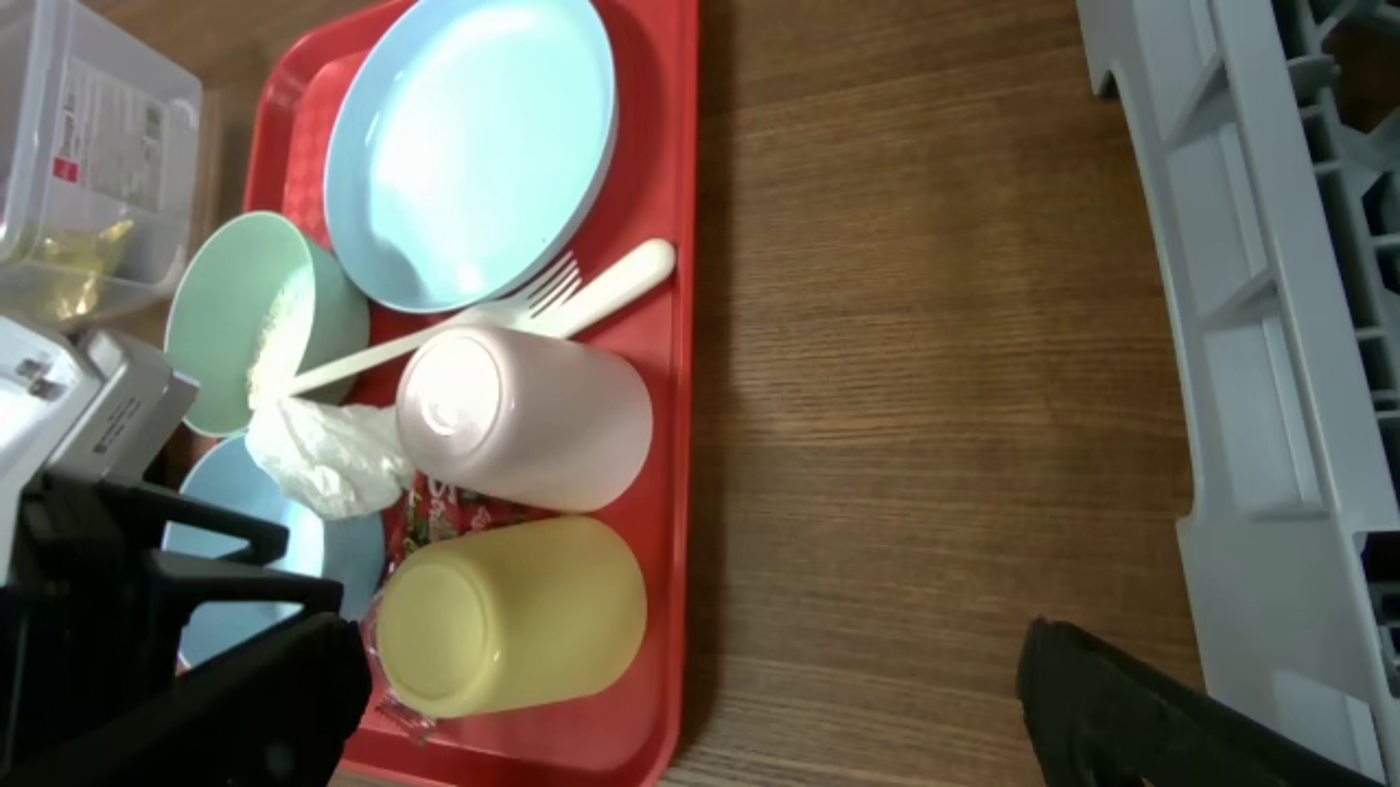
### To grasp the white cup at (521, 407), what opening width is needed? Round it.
approximately 6 cm

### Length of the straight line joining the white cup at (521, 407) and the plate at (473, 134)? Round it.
approximately 21 cm

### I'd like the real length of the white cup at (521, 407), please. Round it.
approximately 10 cm

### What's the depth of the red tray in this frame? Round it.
approximately 29 cm

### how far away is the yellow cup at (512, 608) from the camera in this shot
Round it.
approximately 23 cm

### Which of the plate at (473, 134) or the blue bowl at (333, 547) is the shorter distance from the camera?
the blue bowl

